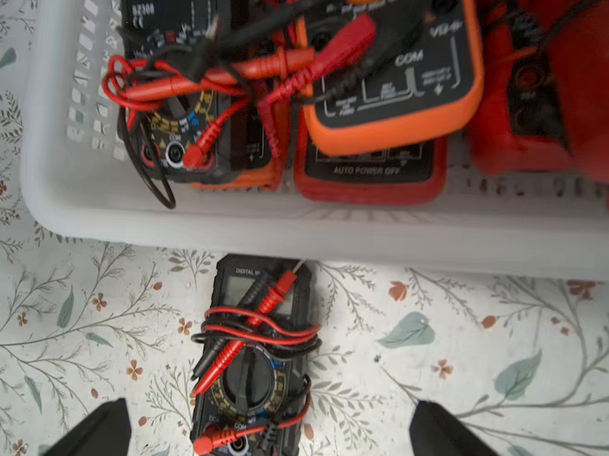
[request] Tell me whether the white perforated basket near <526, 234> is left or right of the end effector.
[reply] right
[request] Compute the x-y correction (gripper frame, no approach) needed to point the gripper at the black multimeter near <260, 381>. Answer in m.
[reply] left 0.009 m, then down 0.066 m
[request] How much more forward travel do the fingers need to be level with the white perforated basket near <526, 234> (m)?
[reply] 0.031 m
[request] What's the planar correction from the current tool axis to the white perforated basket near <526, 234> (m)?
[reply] right 0.083 m, then up 0.045 m
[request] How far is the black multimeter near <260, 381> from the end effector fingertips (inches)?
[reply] 3.9 in
